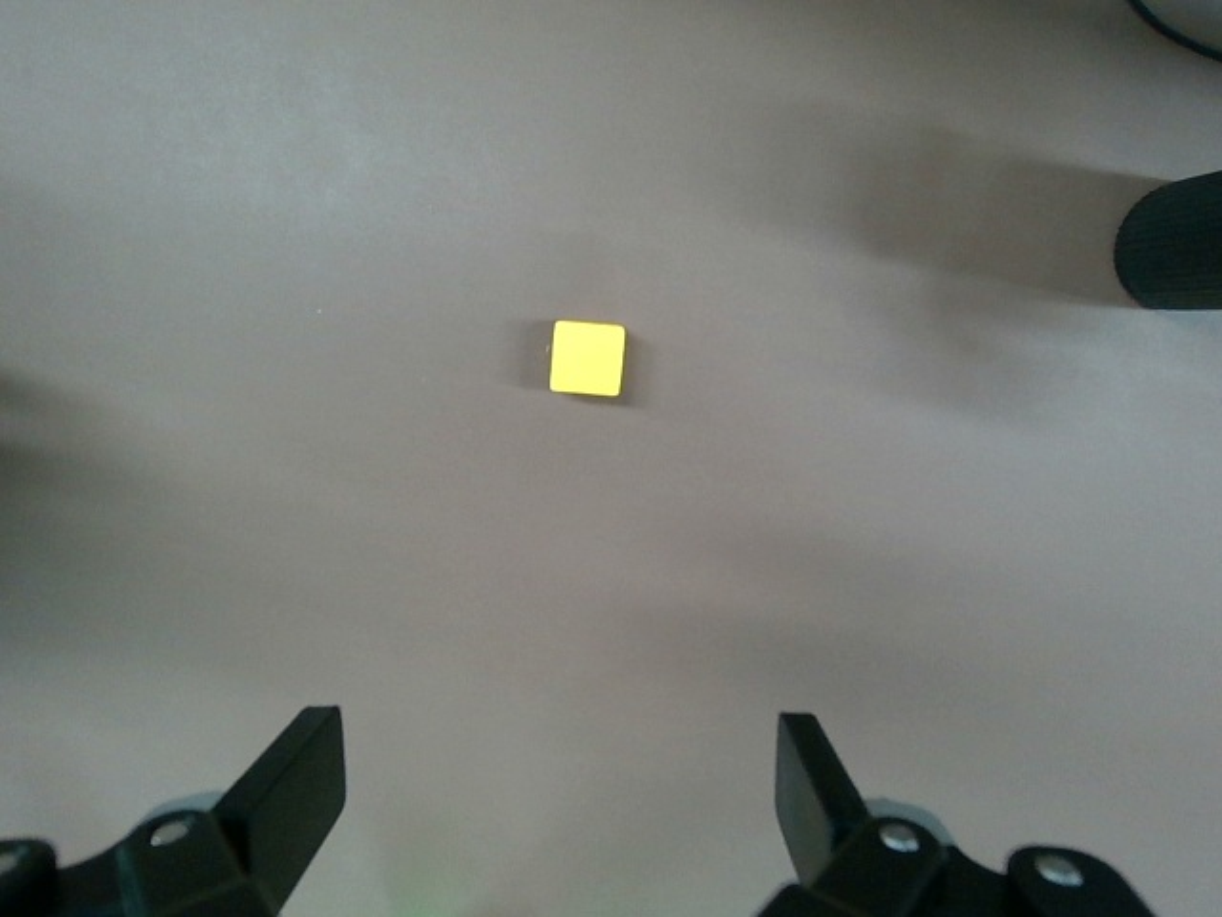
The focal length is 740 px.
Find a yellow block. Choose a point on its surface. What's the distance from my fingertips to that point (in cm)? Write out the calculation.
Where the fingertips would meet: at (567, 730), depth ≈ 16.4 cm
Yellow block: at (587, 348), depth ≈ 52.2 cm
Ahead = object depth - fingertip depth = 52.2 - 16.4 = 35.8 cm
Right of the fingertips ≈ -0.9 cm
Down from the fingertips ≈ -13.9 cm
Total distance = √(ahead² + right² + down²) = √(35.8² + (-0.9)² + (-13.9)²) = 38.4 cm
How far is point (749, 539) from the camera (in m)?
0.602
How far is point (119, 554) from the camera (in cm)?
58.9
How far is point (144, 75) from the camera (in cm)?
52.1
